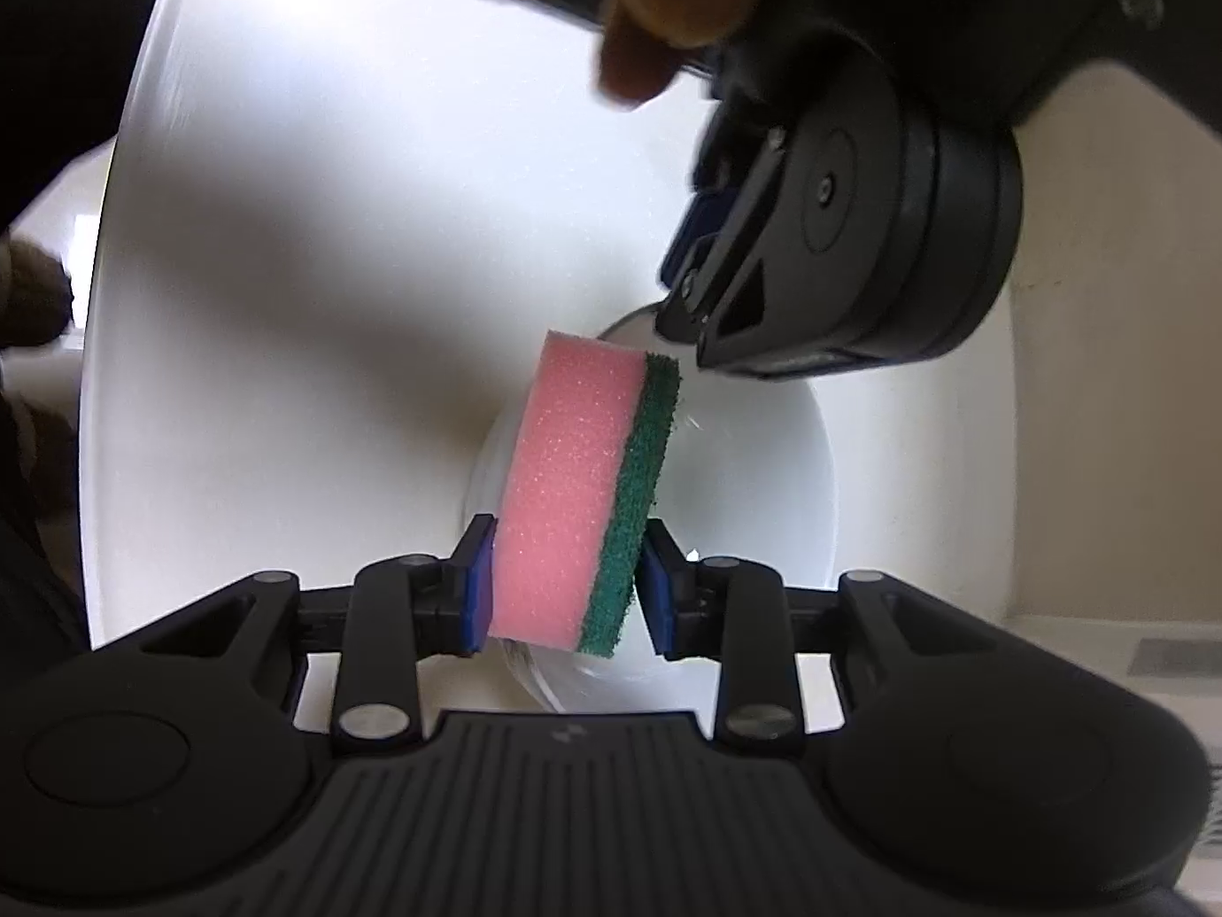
From the look of it, the sponge is 13.8 cm from the camera.
Edge to edge, the sponge spans 2.9 cm.
The maximum extent of the sponge is roughly 6.5 cm.
